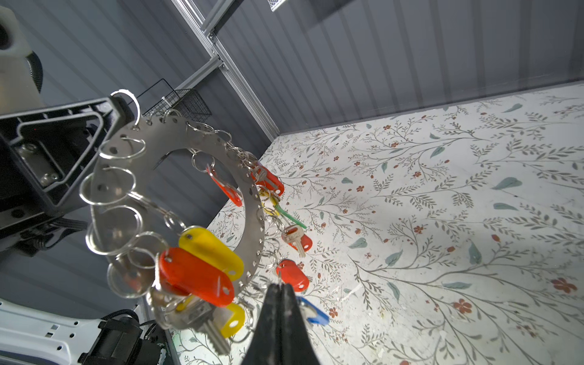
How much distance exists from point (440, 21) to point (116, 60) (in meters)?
0.841

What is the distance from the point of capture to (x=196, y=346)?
16.76 inches

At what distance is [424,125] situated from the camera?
46.2 cm

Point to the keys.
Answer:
(312, 312)

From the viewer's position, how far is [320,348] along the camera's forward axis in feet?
0.969

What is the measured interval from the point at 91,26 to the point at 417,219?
0.932 metres

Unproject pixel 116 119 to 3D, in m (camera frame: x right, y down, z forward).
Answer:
(-0.102, -0.034, 0.127)

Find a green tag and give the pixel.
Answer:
[289,216]

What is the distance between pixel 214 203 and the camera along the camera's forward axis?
83.3 cm

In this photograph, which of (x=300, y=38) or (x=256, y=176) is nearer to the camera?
(x=256, y=176)

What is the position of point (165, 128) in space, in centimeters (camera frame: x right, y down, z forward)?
(-8.2, -3.3, 14.5)

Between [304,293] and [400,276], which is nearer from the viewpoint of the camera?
[400,276]

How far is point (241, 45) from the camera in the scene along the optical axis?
0.733 m

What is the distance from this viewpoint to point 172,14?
2.335 ft

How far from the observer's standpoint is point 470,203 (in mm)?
307

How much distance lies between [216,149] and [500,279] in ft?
1.126

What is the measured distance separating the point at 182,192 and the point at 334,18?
694 mm

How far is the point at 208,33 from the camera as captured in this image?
74.9cm

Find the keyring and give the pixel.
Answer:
(170,135)

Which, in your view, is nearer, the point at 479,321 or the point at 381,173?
the point at 479,321
